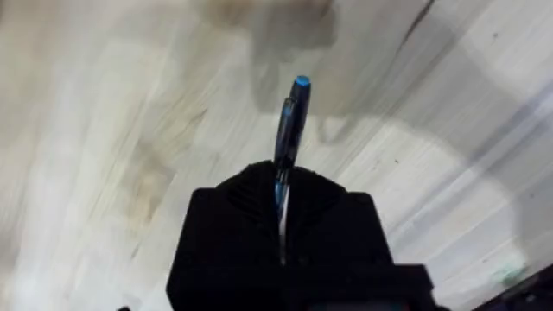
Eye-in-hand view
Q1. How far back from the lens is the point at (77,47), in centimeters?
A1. I'd estimate 26.2 centimeters.

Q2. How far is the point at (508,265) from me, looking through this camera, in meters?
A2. Roughly 0.336 meters.

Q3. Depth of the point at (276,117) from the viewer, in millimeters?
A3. 276 millimeters, roughly.

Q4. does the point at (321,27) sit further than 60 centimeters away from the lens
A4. No.

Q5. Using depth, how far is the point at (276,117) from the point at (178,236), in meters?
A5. My estimate is 0.199 meters.

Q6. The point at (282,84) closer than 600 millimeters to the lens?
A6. Yes.

